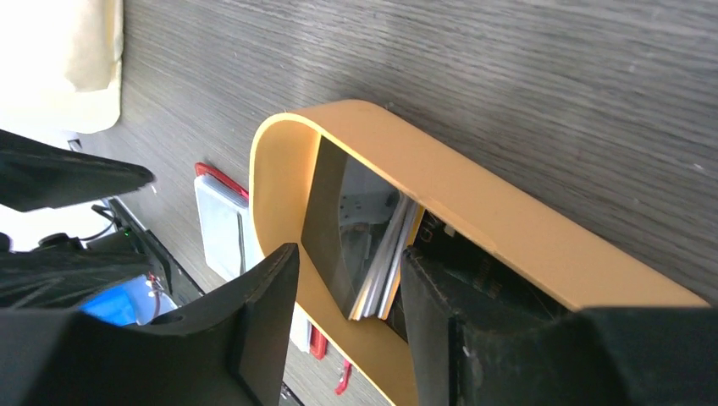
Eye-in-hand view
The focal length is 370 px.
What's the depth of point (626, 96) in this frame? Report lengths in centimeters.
Approximately 9.8 cm

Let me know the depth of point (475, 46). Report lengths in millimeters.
Approximately 121 mm

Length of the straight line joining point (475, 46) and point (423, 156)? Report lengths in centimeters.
Approximately 4.0 cm

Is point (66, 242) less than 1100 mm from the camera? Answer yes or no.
Yes

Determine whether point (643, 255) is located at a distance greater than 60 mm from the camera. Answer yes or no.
Yes

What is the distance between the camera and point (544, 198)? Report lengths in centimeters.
Approximately 12.4 cm

